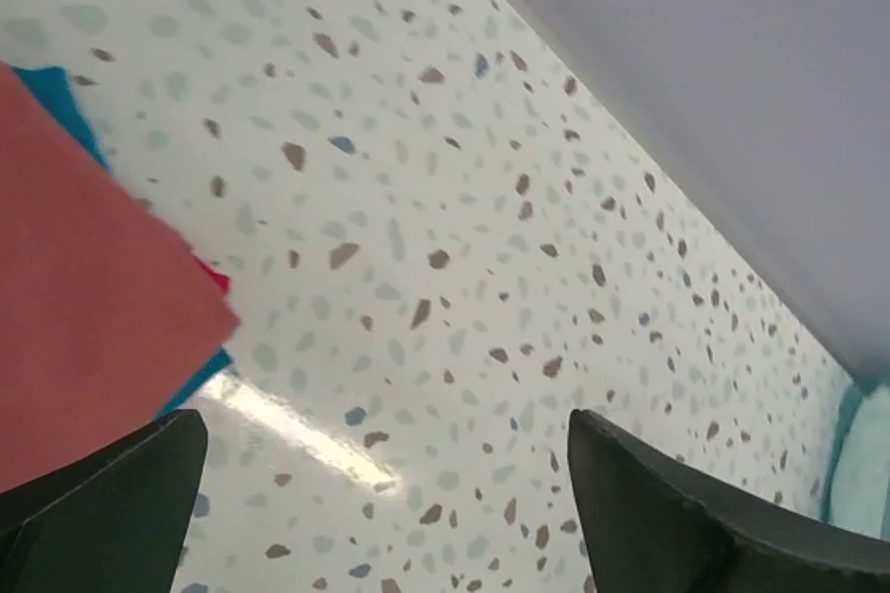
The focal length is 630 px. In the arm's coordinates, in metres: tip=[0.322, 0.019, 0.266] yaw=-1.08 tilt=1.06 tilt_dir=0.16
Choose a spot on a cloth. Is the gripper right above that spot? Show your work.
Cloth: at (58, 312)
Where the gripper would land: (177, 405)
Offset right in the image ≈ -0.067 m
Offset up in the image ≈ 0.042 m
Image right, in the arm's axes = (cos(yaw), sin(yaw)) = (cos(-1.08), sin(-1.08)) = (0.471, -0.882)
Image up, in the arm's axes = (-sin(yaw), cos(yaw)) = (0.882, 0.471)
Move = offset right × image right + offset up × image up = -0.067 × (0.471, -0.882) + 0.042 × (0.882, 0.471) = (0.005, 0.079) m
Target = tip + move = (0.322, 0.019) + (0.005, 0.079) = (0.327, 0.098) m
Length of the move = √(0.005² + 0.079²) = 0.079 m
Lined up (within 0.02 m)? 0.079 ≥ 0.02, so no
